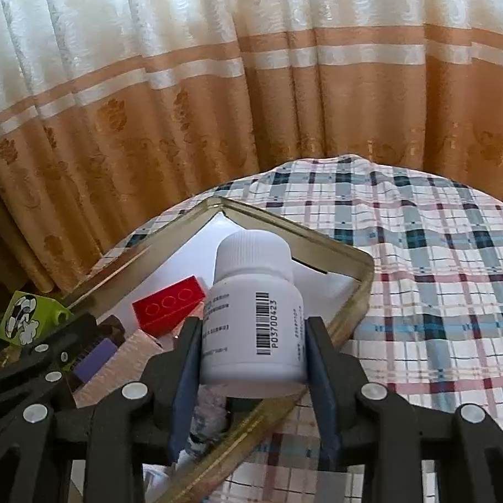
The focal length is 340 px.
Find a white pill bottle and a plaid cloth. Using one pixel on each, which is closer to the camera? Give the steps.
White pill bottle: at (254, 322), depth ~ 10.1 cm
Plaid cloth: at (484, 312), depth ~ 24.3 cm
Comparison: 10.1 < 24.3
Answer: white pill bottle
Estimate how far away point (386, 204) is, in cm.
37.4
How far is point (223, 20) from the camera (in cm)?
48.7
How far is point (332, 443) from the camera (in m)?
0.069
